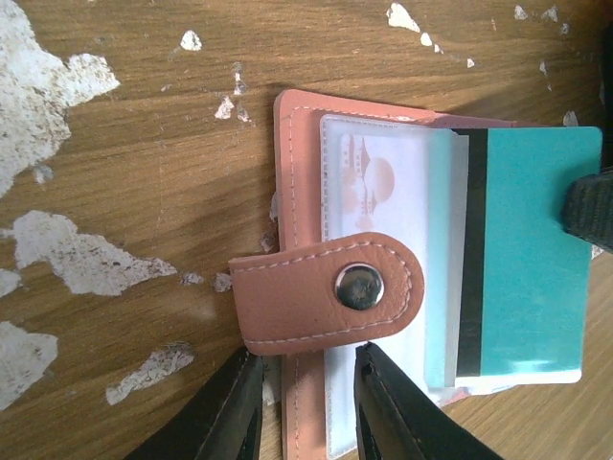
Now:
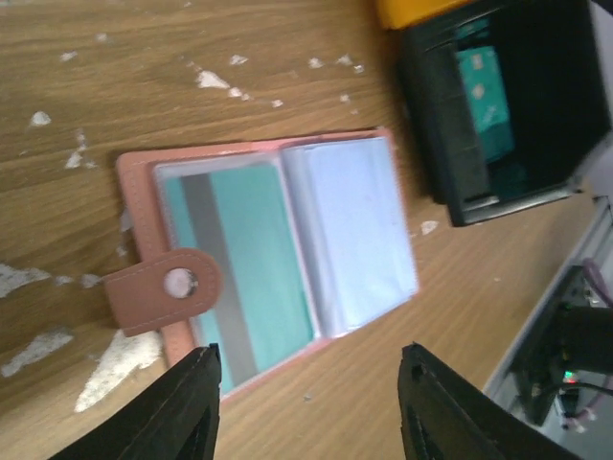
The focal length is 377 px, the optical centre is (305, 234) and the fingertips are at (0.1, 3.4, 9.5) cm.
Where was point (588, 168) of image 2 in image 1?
out of view
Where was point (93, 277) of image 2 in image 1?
[227, 278]
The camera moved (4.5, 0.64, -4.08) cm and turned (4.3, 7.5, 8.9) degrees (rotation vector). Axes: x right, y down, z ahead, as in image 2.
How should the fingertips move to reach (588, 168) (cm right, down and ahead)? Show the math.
In image 1: out of view, so can't triangulate
Depth by eye ≈ 24.2 cm
Right of the camera ≈ 18.5 cm
Down from the camera ≈ -4.3 cm
Offset = (right, down, depth) − fingertips = (18.5, -4.3, 24.2) − (0.1, 3.4, 9.5) = (18.4, -7.7, 14.7) cm
Would the fingertips close on that exact spot? no
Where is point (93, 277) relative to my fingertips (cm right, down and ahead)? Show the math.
In image 1: (227, 278)
Lens distortion: small
Corrected for the turn = (227, 278) rotated by (-4.3, -7.5, -8.9) degrees = (183, 325)
Disparity in x = 183 − 93 = 90 px
Pixels from centre = 183 − 305 = -122 px
Depth = (focal length × move right − pixels from centre × move ahead) / disparity = (377 × 4.5 − (-122) × (-4.08)) / 90 = (1696.5 − 497.76) / 90 = 1198.74 / 90 = 13.3 cm
Right of the camera = (x − centre x) × depth / focal length = (93 − 305) × 13.3 / 377 = -7.5 cm
Down from the camera = (y − centre y) × depth / focal length = (277 − 234) × 13.3 / 377 = 1.5 cm
Offset = (right, down, depth) − fingertips = (-7.5, 1.5, 13.3) − (0.1, 3.4, 9.5) = (-7.6, -1.9, 3.8) cm
Would the fingertips close on that exact spot? no
